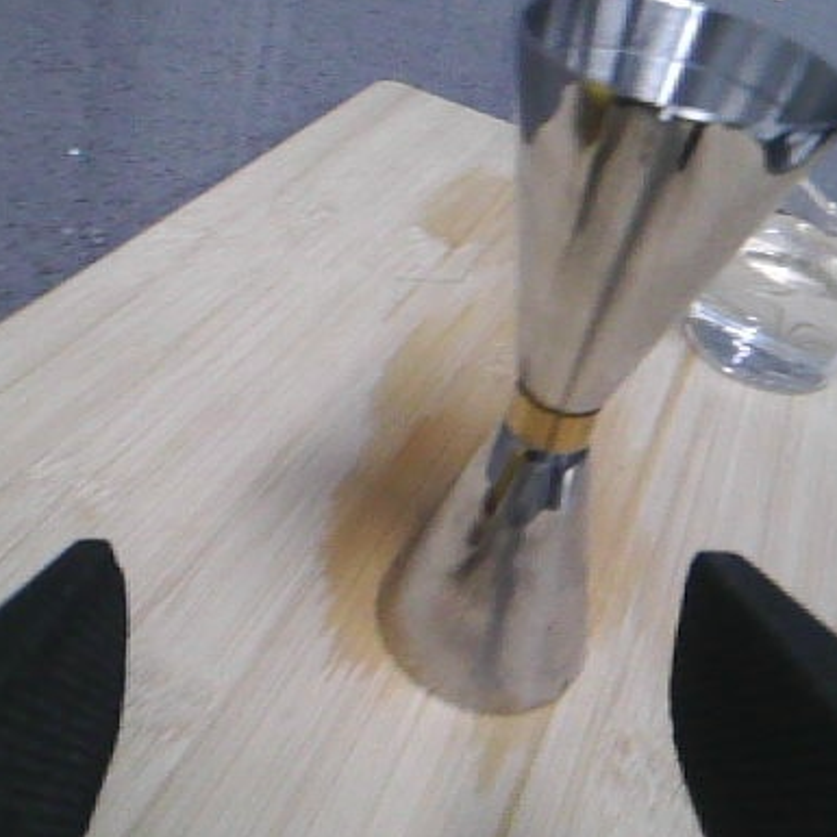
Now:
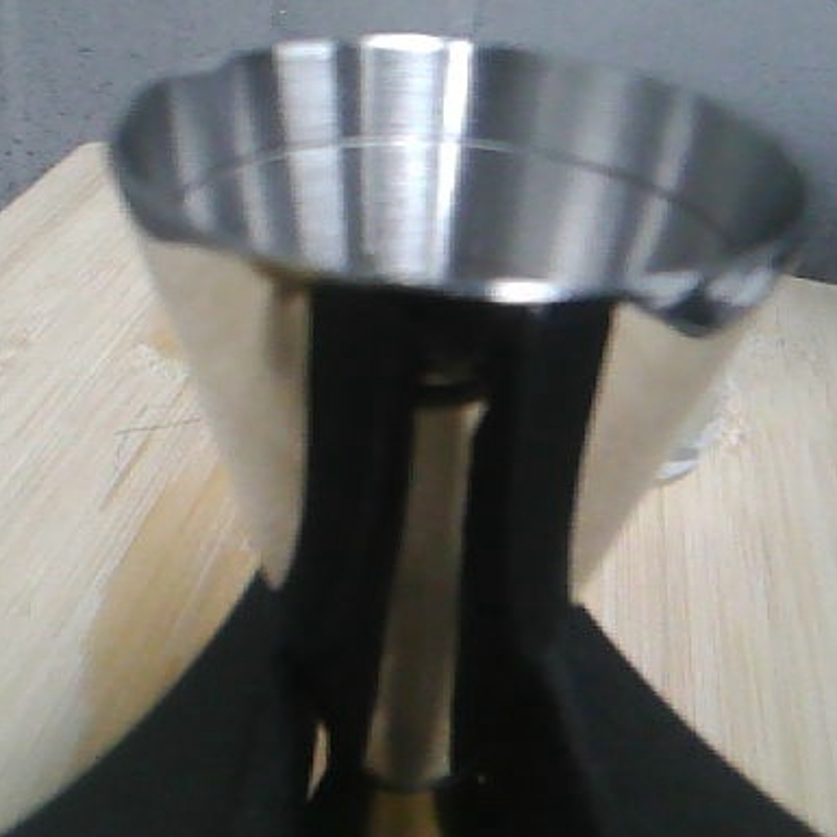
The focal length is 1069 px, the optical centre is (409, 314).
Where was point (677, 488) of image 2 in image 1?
[805, 398]
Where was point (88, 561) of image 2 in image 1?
[374, 348]
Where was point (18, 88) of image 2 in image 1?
[322, 33]
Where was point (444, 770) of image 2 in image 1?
moved
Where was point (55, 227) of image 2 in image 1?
[356, 136]
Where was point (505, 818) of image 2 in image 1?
on the gripper
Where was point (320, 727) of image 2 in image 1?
on the gripper
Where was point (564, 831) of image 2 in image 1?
on the gripper
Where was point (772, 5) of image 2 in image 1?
out of view
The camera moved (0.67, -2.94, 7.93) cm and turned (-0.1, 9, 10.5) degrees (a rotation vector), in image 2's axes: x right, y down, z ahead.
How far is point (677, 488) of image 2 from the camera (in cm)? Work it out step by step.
In image 1: (805, 398)
Lens distortion: small
Without the rotation = (805, 398) rotated by (0.1, -9, -10.5) degrees = (632, 337)
Parallax in y = 337 - 488 = -151 px
Pixels from centre = 337 - 314 = 23 px
Depth = (focal length * move down - pixels from centre * move ahead) / parallax = (1069 * (-2.94) - 23 * 7.93) / (-151) = (-3142.86 - 182.39) / (-151) = -3325.25 / (-151) = 22.0 cm
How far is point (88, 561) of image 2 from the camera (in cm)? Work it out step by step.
In image 1: (374, 348)
Lens distortion: small
Without the rotation = (374, 348) rotated by (0.1, -9, -10.5) degrees = (211, 368)
Parallax in y = 368 - 561 = -193 px
Pixels from centre = 368 - 314 = 54 px
Depth = (focal length * move down - pixels from centre * move ahead) / parallax = (1069 * (-2.94) - 54 * 7.93) / (-193) = (-3142.86 - 428.22) / (-193) = -3571.08 / (-193) = 18.5 cm
